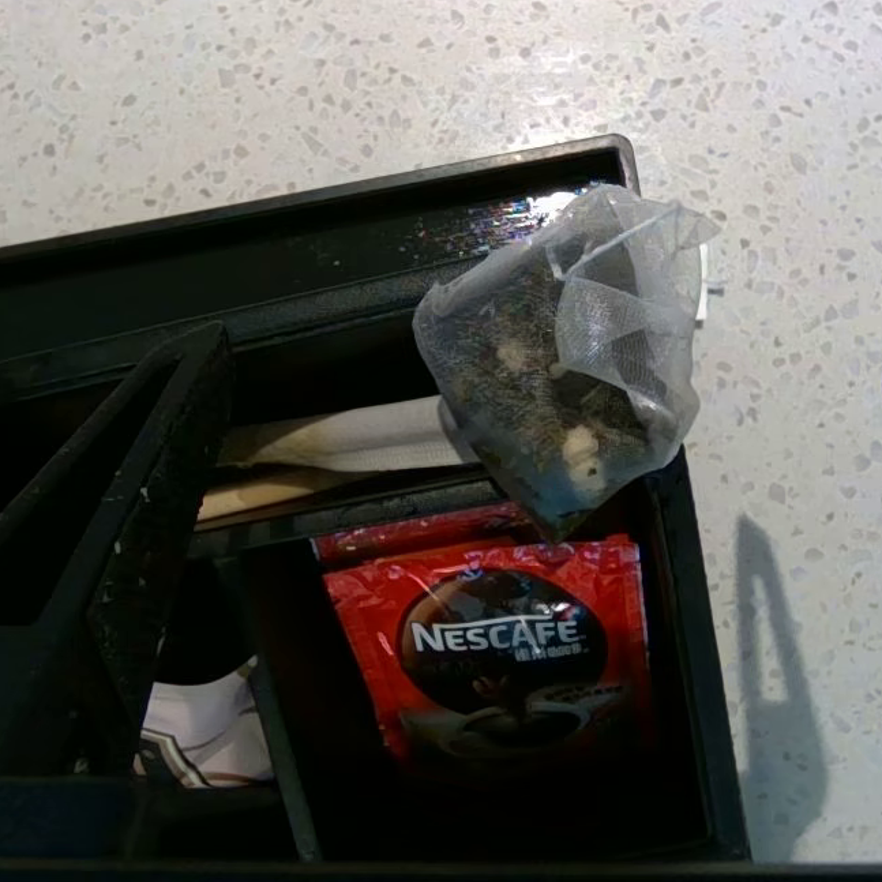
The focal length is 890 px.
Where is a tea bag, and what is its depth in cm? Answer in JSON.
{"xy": [570, 357], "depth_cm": 12.4}
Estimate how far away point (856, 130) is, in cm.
22.5
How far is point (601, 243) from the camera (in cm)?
12.4
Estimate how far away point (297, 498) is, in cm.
16.3
